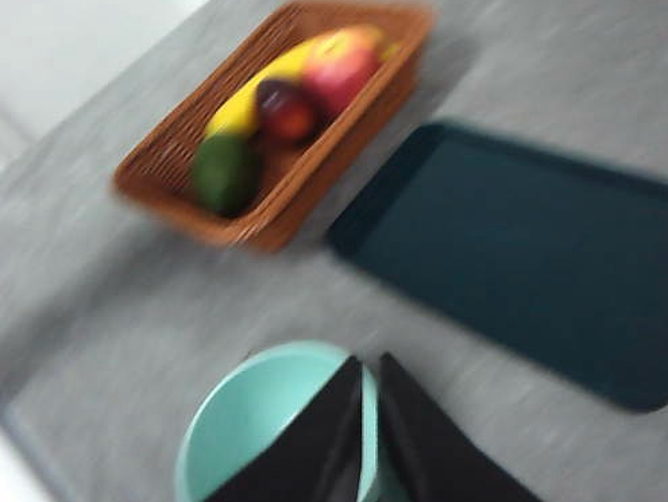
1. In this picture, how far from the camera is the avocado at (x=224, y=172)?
approximately 51 cm
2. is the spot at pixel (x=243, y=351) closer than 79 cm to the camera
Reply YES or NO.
YES
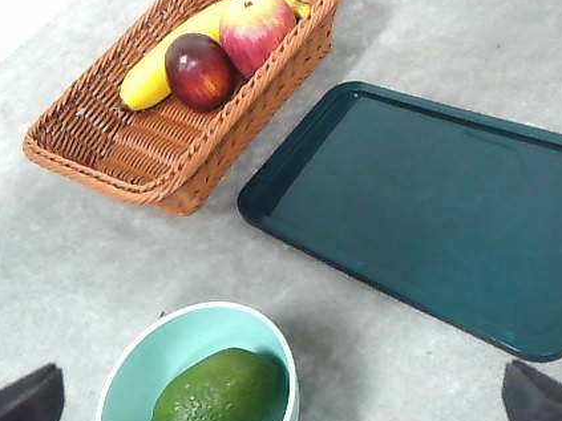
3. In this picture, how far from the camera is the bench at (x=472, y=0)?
approximately 56 cm
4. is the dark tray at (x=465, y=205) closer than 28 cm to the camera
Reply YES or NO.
NO
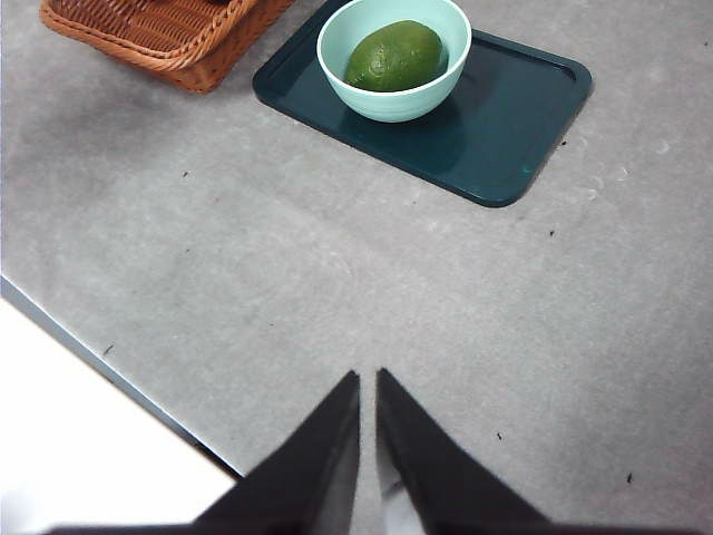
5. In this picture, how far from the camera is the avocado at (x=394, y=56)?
approximately 39 cm
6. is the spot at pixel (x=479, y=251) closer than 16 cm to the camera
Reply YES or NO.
NO
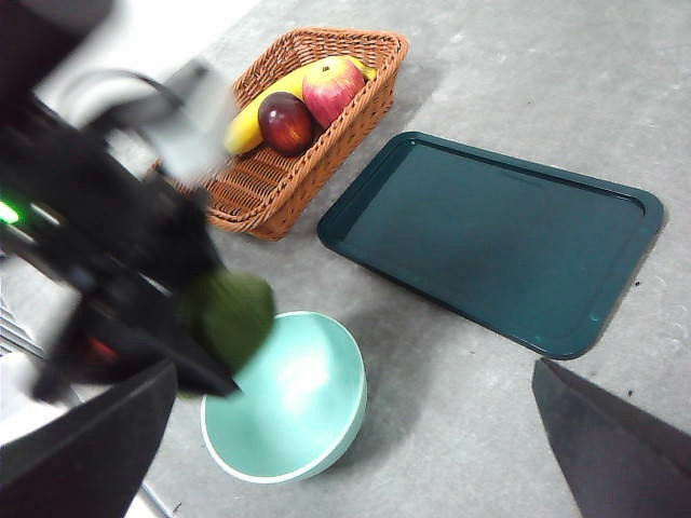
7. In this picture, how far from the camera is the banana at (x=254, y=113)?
approximately 55 cm
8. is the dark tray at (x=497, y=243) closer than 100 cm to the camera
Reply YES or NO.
YES
